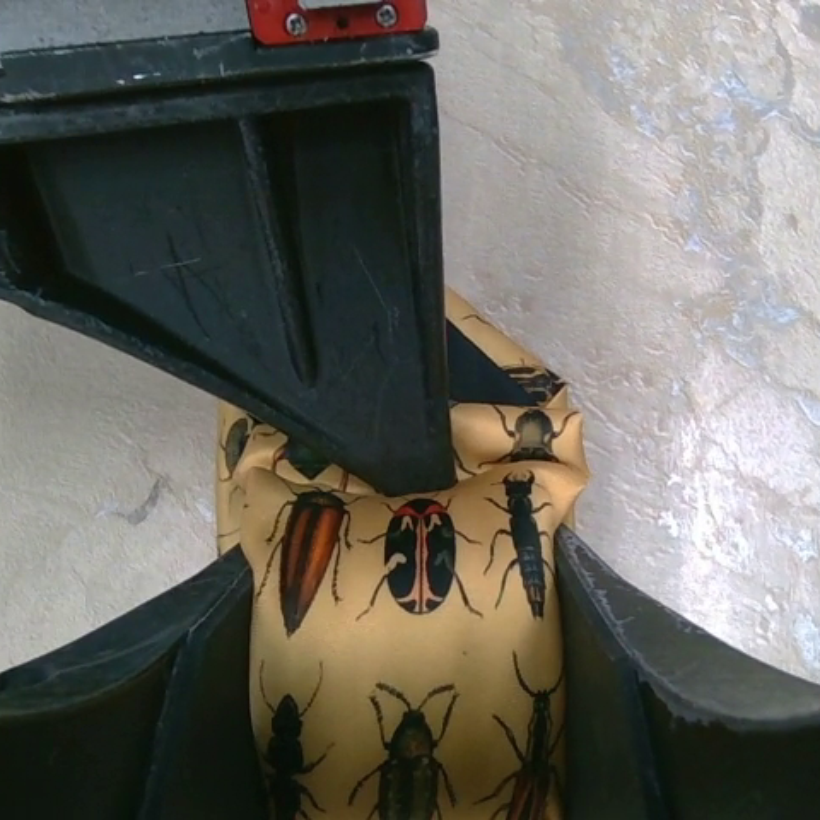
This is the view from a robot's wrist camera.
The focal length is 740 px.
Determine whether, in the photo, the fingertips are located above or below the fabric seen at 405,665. Above.
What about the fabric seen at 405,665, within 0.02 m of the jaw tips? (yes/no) No.
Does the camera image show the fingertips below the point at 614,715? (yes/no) No.
